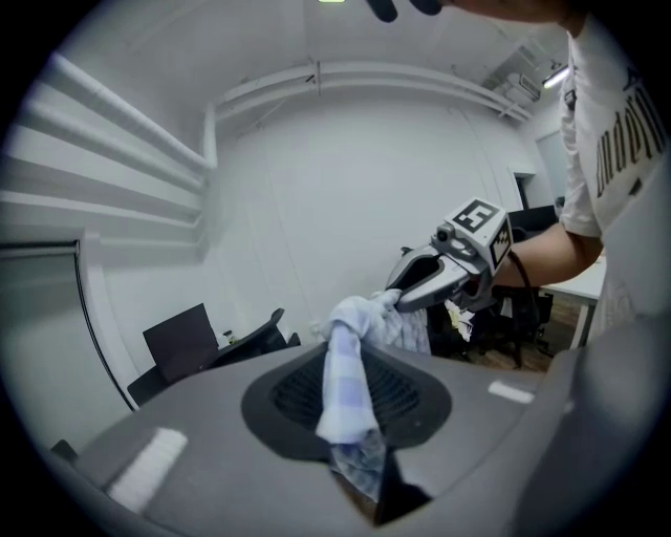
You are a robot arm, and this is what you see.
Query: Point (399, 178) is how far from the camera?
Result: 4.6 ft
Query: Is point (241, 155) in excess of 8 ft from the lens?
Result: No
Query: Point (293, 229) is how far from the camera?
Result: 4.5 ft
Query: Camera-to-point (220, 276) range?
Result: 4.4 ft
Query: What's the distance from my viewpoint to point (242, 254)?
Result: 4.5 ft
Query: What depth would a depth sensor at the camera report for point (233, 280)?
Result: 4.5 ft
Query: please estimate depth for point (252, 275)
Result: 4.6 ft
